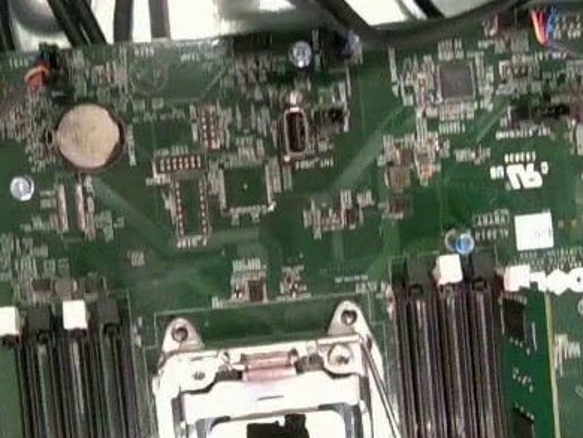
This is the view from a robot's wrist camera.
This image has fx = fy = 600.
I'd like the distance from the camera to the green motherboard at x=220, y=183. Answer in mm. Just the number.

194

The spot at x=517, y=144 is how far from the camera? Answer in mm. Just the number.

206

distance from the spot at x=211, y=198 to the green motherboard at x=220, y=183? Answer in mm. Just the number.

6

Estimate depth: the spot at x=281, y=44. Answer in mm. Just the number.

195

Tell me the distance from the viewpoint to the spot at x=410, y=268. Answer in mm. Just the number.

185

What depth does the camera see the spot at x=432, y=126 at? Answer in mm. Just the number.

203

